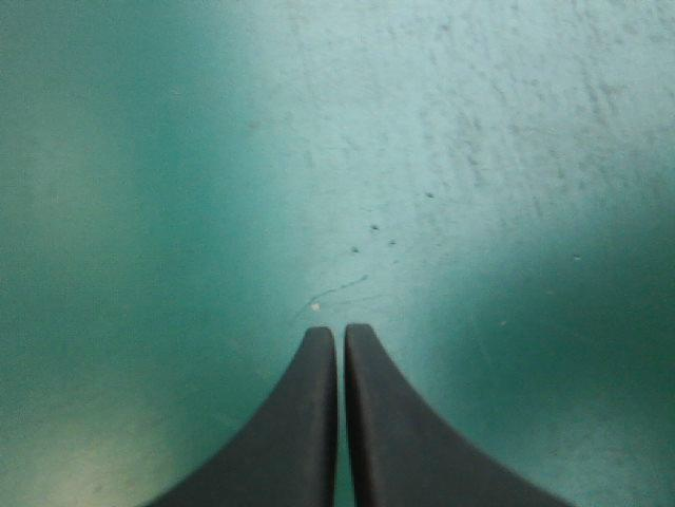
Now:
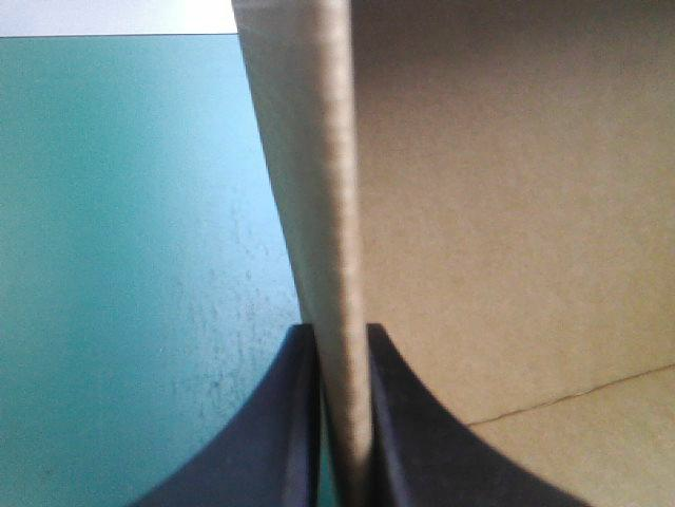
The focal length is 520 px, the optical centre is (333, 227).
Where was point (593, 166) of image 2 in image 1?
out of view
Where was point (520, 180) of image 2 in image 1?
out of view
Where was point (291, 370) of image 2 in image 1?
on the gripper
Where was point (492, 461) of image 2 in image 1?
on the gripper
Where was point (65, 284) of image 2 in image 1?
out of view
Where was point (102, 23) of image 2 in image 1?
out of view
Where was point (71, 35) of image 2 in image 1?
out of view
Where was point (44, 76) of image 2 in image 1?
out of view
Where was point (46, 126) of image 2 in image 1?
out of view
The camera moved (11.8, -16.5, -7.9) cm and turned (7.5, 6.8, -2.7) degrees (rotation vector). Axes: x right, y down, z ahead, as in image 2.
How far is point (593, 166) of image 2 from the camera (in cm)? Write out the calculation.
In image 1: out of view, so can't triangulate
Depth ≈ 19.0 cm
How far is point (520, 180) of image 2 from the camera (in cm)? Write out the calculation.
In image 1: out of view, so can't triangulate
Depth ≈ 18.7 cm
